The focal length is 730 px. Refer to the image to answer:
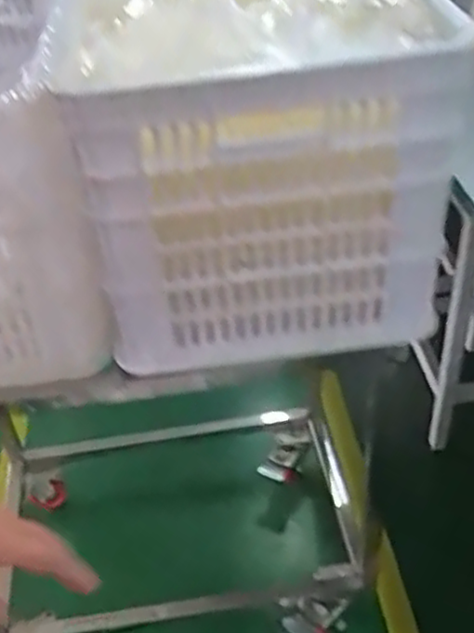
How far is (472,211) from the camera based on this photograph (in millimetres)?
684

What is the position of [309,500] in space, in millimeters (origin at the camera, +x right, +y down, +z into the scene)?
(142, 359, 1390)

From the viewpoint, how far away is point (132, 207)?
654mm

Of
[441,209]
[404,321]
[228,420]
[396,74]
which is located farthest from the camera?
[228,420]

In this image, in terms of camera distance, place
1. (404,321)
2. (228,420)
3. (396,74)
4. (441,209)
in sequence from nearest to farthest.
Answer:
(396,74), (441,209), (404,321), (228,420)

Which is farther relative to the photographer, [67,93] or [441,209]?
[441,209]

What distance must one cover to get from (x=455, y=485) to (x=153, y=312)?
100.0 cm

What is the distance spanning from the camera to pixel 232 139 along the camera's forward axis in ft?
2.15

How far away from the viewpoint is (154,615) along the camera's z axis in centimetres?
110.3

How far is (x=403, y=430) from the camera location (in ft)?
5.02

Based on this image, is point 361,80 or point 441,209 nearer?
point 361,80

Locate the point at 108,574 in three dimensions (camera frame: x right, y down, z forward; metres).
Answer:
(-0.260, 0.522, 1.419)

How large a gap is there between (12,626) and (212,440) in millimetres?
518

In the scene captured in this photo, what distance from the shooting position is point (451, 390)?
1.47 metres

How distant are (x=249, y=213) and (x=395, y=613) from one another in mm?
799

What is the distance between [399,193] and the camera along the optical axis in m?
0.69

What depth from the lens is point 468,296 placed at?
1609mm

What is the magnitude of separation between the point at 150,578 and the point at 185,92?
1.09 m

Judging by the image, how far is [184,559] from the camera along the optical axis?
4.636 ft

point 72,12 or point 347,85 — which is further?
point 72,12

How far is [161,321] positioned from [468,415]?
93.1 cm

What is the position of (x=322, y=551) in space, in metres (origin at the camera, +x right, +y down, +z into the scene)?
(0.167, 0.456, 1.375)

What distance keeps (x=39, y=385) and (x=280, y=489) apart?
69.7 centimetres
